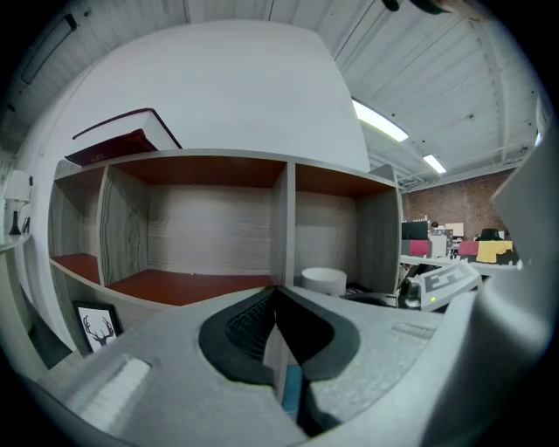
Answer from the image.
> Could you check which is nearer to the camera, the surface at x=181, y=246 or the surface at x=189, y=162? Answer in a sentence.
In this photo, of the surface at x=181, y=246 and the surface at x=189, y=162, the one closer to the camera is the surface at x=189, y=162.
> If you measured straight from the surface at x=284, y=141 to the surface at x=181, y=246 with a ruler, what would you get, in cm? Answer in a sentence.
The Euclidean distance from the surface at x=284, y=141 to the surface at x=181, y=246 measures 35.3 cm.
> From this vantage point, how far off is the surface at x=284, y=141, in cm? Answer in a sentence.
Along the camera's viewing axis, the surface at x=284, y=141 is 31.1 cm out.
